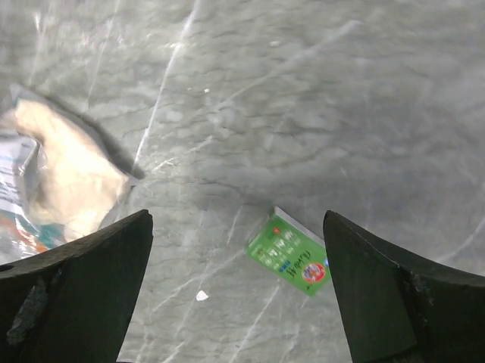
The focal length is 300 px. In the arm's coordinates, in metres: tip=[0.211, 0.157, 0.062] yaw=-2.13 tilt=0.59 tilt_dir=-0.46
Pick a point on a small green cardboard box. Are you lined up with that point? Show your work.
Small green cardboard box: at (292, 251)
Where the gripper would land: (246, 186)
Error right in the image ≈ 0.031 m
Error up in the image ≈ -0.038 m
Image right, in the arm's axes = (cos(yaw), sin(yaw)) = (cos(-2.13), sin(-2.13)) = (-0.531, -0.848)
Image up, in the arm's axes = (-sin(yaw), cos(yaw)) = (0.848, -0.531)
Move = error right · image right + error up · image up = 0.031 · (-0.531, -0.848) + (-0.038) · (0.848, -0.531) = (-0.049, -0.006) m
Target = tip + move = (0.211, 0.157) + (-0.049, -0.006) = (0.162, 0.151) m
Distance to move = √((-0.049)² + (-0.006)²) = 0.049 m
Lined up (within 0.02 m)? 0.049 ≥ 0.02, so no
